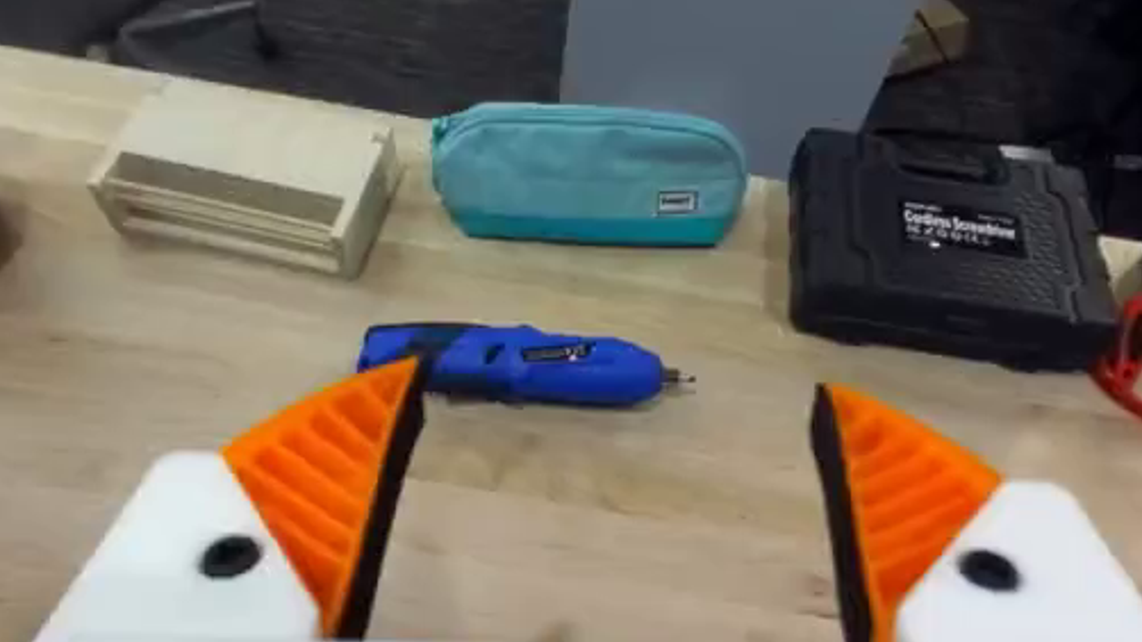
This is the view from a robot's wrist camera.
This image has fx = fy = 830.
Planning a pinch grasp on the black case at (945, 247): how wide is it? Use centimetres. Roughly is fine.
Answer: 16 centimeters
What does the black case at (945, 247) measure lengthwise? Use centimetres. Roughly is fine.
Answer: 22 centimeters
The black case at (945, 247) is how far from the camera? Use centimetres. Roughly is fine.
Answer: 60 centimeters
